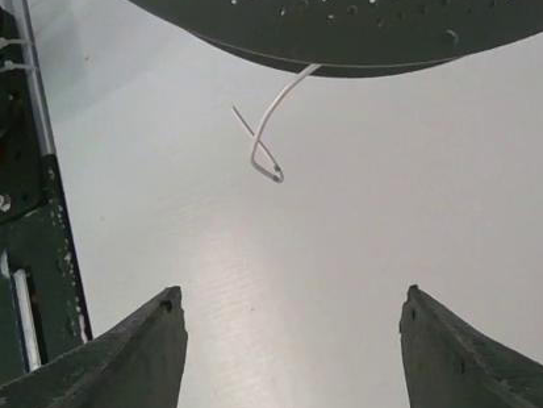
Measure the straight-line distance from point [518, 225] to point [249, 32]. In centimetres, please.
27.3 cm

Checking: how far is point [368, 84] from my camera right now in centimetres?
39.7 cm

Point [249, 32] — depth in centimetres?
11.9 cm

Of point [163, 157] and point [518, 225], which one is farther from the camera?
point [163, 157]

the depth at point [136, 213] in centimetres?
45.0 cm

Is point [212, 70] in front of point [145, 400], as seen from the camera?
no

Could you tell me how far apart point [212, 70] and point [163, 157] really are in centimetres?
7.7 cm

